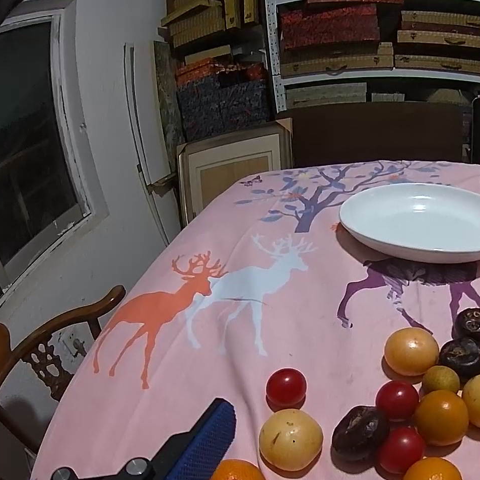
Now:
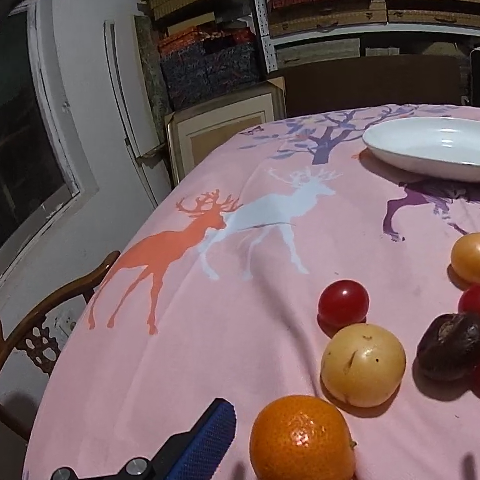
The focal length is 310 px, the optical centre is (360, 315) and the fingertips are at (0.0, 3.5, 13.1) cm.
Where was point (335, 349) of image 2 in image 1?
[267, 428]
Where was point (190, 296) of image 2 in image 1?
[176, 360]
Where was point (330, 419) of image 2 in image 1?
out of view
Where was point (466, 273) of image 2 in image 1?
[394, 365]
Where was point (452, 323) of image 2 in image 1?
[360, 416]
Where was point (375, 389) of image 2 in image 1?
[292, 461]
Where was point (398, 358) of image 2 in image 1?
[311, 440]
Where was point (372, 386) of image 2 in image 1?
[289, 459]
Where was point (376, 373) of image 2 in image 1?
[292, 451]
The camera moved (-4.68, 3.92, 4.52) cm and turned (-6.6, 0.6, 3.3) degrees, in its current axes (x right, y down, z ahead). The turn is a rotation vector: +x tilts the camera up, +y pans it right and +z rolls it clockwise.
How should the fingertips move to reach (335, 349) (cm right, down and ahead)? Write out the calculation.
Match in image 1: (267, 428)
Lens distortion: too large to triangulate
Depth by eye ~ 14.5 cm
Right of the camera = (x - centre x) * depth / focal length = (335 - 360) * 14.5 / 310 = -1.2 cm
Down from the camera = (y - centre y) * depth / focal length = (349 - 315) * 14.5 / 310 = 1.6 cm
Offset = (right, down, depth) - fingertips = (-1.2, 1.6, 14.5) - (0.0, 3.5, 13.1) = (-1.2, -1.9, 1.4) cm
Would the fingertips close on that exact spot? no
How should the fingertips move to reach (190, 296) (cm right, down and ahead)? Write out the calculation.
Match in image 1: (176, 360)
Lens distortion: too large to triangulate
Depth by eye ~ 21.8 cm
Right of the camera ~ -13.5 cm
Down from the camera ~ -1.5 cm
Offset = (right, down, depth) - fingertips = (-13.5, -1.5, 21.8) - (0.0, 3.5, 13.1) = (-13.5, -5.0, 8.7) cm
Would the fingertips close on that exact spot? no
